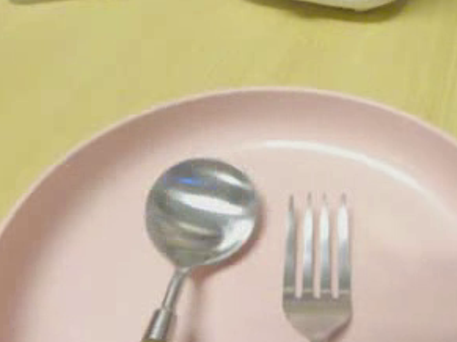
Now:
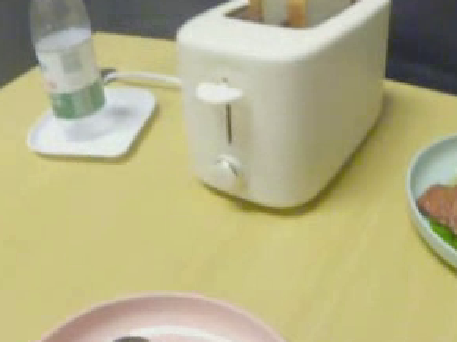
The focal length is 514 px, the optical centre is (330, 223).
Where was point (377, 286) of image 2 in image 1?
out of view
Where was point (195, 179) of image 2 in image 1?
out of view
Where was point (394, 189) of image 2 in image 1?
out of view
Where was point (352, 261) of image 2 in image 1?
out of view
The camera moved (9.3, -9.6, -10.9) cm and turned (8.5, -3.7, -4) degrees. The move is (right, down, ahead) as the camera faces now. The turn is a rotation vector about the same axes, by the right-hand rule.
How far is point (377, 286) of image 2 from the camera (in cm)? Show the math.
In image 1: out of view, so can't triangulate
Depth by eye: about 39.7 cm
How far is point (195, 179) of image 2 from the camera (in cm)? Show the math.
In image 1: out of view, so can't triangulate
Depth by eye: about 48.9 cm
